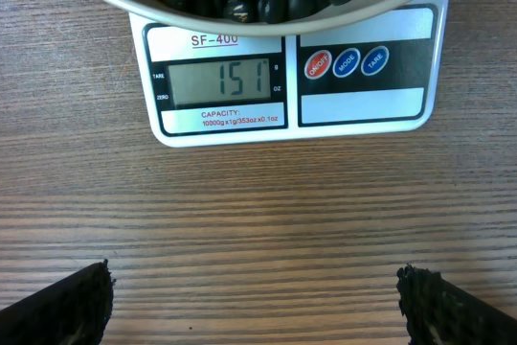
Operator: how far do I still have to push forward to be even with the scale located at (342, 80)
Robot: ~9.2 cm.
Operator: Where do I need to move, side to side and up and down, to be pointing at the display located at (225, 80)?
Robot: Left 1.9 cm, up 4.5 cm.
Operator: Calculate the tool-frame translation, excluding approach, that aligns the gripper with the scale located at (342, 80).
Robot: Right 4.1 cm, up 4.5 cm.
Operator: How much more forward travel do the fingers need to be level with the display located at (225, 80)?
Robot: ~9.1 cm.
